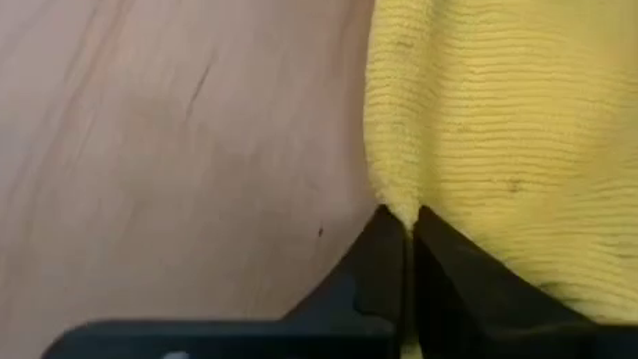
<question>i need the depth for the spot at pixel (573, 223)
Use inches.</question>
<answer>4 inches, roughly.</answer>
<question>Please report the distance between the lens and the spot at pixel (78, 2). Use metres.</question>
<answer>I'd say 0.10 metres.</answer>
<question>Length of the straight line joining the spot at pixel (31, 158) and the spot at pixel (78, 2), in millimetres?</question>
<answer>I get 34 millimetres.</answer>
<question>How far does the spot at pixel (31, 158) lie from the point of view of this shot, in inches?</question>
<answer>4 inches or so.</answer>
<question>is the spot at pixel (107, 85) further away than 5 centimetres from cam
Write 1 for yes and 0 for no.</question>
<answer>1</answer>
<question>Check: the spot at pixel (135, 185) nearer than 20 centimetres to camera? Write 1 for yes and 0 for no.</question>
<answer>1</answer>
